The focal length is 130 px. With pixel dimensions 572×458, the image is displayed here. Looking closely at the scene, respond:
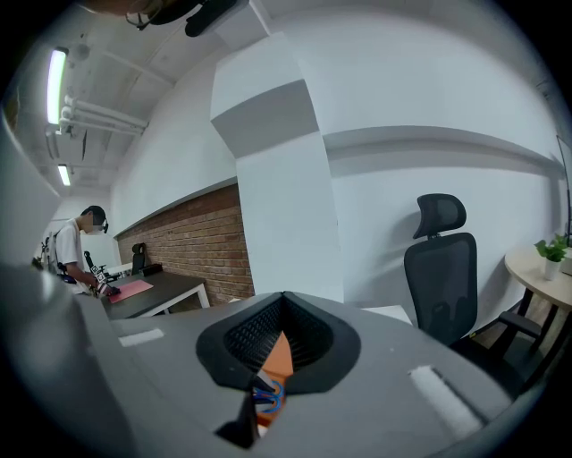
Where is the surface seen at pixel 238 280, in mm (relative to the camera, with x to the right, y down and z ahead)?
(-347, 392, 921)

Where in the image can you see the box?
[279,353]

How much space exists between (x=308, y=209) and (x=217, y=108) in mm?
584

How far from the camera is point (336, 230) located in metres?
0.487

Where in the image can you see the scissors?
[266,394]

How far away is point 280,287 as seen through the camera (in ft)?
1.945

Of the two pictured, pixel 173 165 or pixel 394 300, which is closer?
pixel 394 300

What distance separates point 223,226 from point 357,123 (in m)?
0.966

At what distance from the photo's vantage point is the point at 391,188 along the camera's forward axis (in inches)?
21.55

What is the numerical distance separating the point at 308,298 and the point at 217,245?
1.011m

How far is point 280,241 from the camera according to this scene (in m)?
0.569

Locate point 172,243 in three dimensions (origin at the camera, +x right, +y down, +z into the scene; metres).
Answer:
(-1.201, 0.178, 1.178)

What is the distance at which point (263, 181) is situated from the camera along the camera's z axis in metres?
0.565

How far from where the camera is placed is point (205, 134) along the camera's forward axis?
2.355 ft

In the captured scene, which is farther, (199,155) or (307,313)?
(199,155)

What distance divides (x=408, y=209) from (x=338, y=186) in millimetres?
381

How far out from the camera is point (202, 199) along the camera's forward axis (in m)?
0.948

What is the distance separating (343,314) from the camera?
0.064m

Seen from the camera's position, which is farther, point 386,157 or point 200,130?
point 200,130
